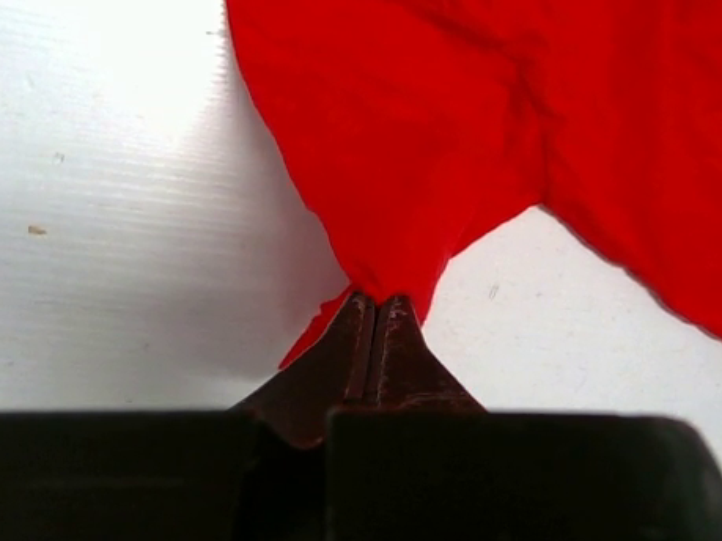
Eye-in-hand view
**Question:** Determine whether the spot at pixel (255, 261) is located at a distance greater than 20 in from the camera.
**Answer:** No

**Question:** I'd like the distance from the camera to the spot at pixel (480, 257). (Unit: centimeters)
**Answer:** 29.5 cm

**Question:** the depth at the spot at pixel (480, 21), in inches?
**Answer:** 10.1 in

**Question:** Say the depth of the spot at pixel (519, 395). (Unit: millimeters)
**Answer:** 320 mm

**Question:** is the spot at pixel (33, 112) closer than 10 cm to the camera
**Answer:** No

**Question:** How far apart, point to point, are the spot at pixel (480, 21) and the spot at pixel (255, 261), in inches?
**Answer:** 5.6 in

